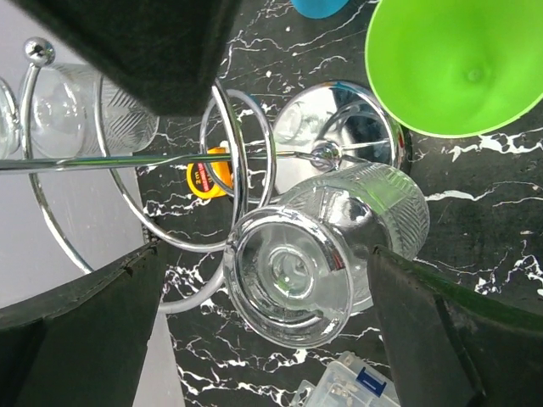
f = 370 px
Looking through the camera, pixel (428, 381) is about 9.2cm away.
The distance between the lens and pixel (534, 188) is 28.9cm.
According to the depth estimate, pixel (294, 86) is 38.5cm from the camera.
